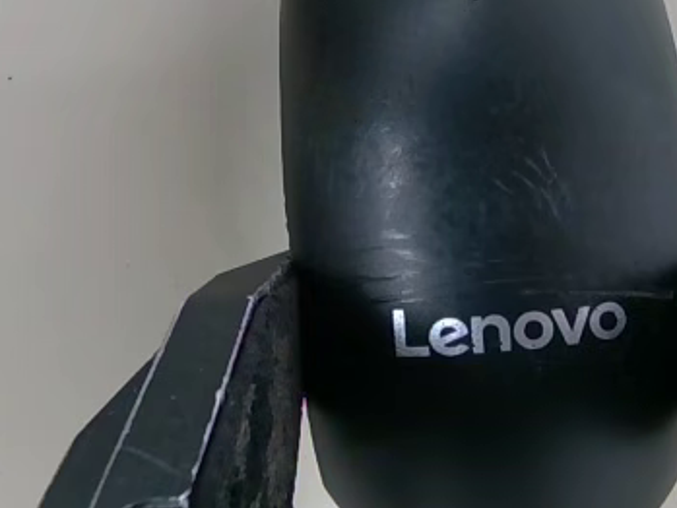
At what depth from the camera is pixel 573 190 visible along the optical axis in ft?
0.274

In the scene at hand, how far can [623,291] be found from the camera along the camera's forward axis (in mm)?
82

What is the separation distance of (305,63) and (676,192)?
5.0 centimetres

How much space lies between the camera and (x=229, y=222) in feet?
0.458

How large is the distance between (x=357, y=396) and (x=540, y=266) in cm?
2.6

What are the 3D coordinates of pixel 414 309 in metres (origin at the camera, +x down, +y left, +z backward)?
(0.006, -0.008, -0.084)

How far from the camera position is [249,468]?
70 mm

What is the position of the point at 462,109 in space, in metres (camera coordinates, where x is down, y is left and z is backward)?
(-0.017, -0.014, -0.087)

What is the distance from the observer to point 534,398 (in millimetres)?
81

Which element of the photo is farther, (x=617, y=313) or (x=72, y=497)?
(x=617, y=313)

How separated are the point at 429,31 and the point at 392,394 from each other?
4.3 centimetres

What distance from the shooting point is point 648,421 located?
85mm

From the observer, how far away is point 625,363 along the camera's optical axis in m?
0.082

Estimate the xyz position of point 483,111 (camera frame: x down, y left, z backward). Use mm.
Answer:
(-17, -17, -87)

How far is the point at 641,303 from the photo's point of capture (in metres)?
0.083

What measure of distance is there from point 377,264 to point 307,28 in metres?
0.036

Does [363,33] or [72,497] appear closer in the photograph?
[72,497]

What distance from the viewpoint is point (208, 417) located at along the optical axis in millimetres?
63
